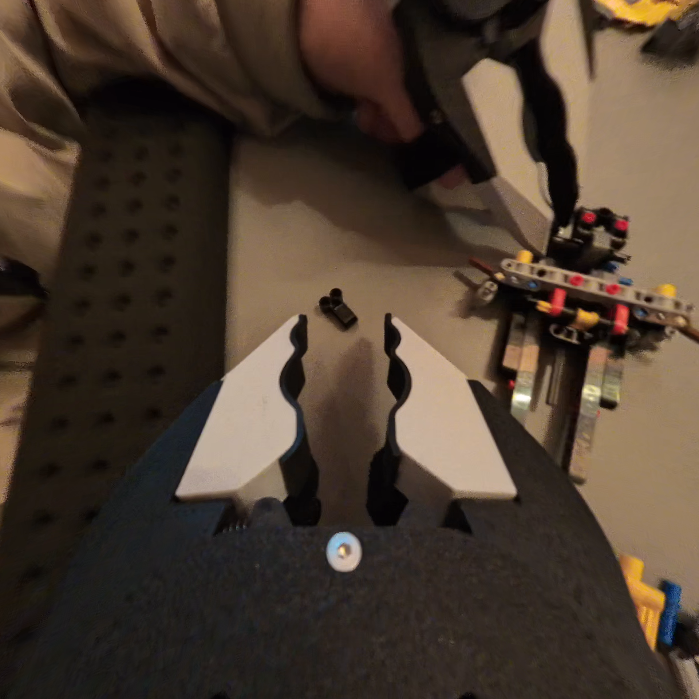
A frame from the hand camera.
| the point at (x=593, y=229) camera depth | 158 millimeters. |
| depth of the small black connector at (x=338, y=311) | 169 millimeters. |
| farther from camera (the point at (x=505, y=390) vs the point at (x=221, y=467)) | The point at (x=505, y=390). |
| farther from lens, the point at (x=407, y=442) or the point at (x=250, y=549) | The point at (x=407, y=442). |
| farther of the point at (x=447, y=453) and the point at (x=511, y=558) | The point at (x=447, y=453). |
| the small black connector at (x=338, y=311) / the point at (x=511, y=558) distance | 138 millimeters. |
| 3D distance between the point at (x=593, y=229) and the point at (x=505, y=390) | 98 millimeters. |
